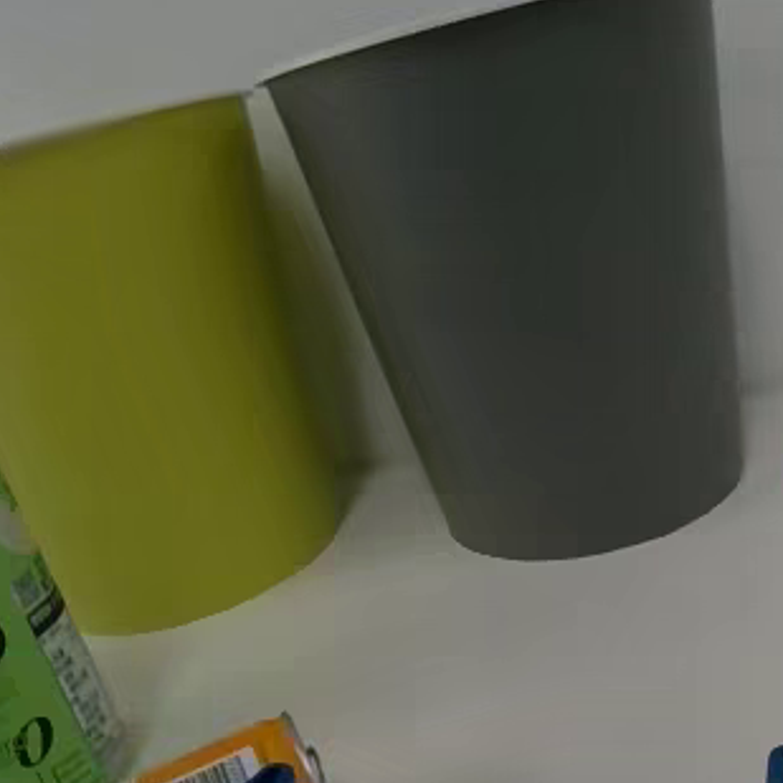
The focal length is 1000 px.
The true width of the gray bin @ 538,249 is 161 millimetres.
